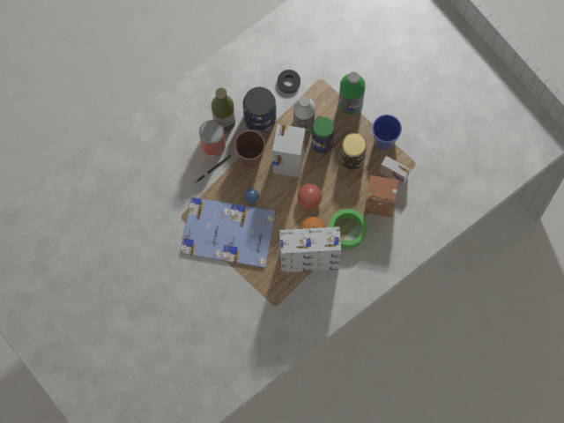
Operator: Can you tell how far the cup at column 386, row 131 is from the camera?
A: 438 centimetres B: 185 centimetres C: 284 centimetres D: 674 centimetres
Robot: A: 438 centimetres
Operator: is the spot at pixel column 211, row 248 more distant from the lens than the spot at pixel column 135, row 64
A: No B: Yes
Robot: A: No
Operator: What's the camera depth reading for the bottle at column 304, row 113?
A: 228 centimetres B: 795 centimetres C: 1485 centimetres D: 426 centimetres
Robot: D: 426 centimetres
